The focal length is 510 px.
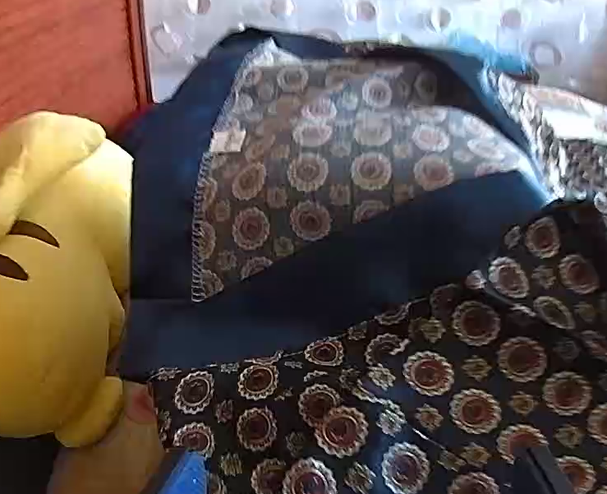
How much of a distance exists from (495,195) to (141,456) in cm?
38.4

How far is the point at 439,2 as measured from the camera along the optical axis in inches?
71.53

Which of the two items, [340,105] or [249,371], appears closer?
[249,371]

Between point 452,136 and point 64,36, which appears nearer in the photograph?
point 452,136

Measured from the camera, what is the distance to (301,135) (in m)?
0.21

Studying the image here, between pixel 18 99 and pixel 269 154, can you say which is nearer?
pixel 269 154

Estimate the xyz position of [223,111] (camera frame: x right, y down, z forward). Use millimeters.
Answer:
(-38, -64, 231)

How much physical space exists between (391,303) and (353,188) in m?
0.04

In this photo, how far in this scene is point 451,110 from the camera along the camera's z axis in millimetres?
218

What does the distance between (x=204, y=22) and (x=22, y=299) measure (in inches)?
71.60

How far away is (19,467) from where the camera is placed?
400 mm

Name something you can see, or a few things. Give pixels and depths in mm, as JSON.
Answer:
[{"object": "shopping bag", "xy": [450, 386], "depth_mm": 158}, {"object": "yellow plush toy", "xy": [15, 284], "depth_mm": 367}]

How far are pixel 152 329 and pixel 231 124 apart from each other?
0.10 metres

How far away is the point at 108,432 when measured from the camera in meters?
0.44

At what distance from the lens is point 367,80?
9.14 inches

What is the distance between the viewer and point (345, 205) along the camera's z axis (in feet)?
0.63

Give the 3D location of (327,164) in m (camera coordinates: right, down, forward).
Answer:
(0.009, -0.032, 0.196)

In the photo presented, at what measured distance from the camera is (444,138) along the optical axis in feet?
0.66
